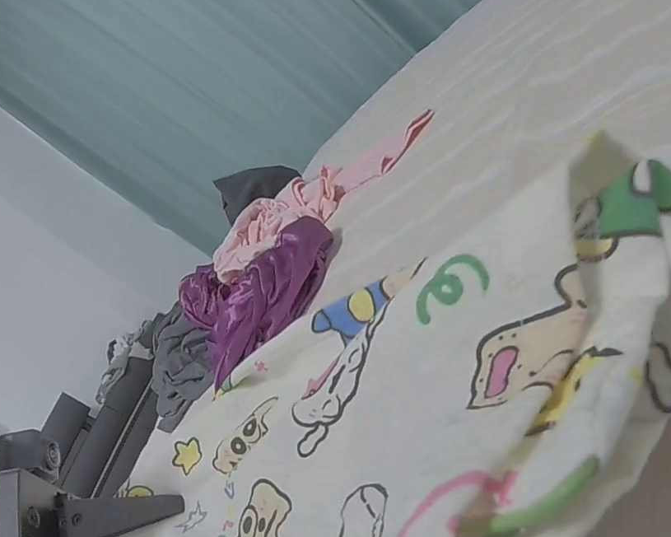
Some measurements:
Operator: How far does the camera sit from the spot at pixel (x=660, y=505)?
1. 0.07 metres
2. 0.10 metres
Robot: 1
Operator: How far does the camera sit from the spot at pixel (x=453, y=58)?
1. 0.44 metres
2. 1.59 metres
3. 1.04 metres
4. 0.68 metres
Robot: 4
Operator: How far does the camera sit from the spot at pixel (x=233, y=95)?
1. 1.07 metres
2. 3.09 metres
3. 1.81 metres
Robot: 3
